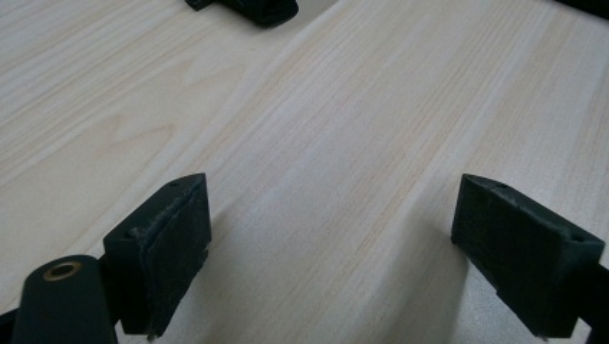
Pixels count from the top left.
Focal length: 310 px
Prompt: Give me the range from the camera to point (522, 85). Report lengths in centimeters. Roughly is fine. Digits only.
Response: 14

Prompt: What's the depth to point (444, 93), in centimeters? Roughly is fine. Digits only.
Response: 13

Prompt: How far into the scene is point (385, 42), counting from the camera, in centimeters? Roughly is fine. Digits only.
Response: 15

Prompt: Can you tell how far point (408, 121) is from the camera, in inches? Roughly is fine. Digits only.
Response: 5

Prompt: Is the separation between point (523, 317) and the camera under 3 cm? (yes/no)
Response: no

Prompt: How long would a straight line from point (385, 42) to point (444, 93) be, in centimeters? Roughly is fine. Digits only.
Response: 4

